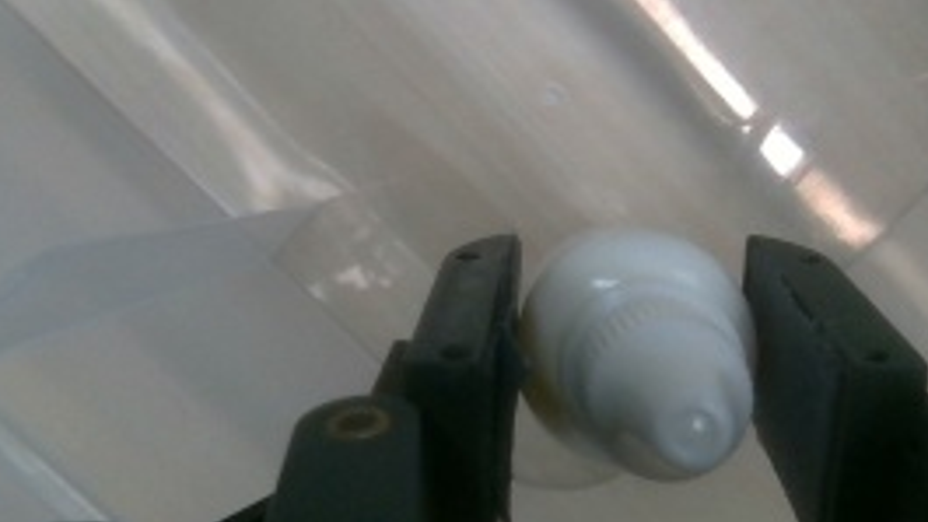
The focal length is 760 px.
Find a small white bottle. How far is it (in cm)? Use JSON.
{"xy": [635, 324], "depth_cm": 8.3}
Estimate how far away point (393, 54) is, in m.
0.17
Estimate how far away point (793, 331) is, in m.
0.09
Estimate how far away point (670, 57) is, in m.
0.17
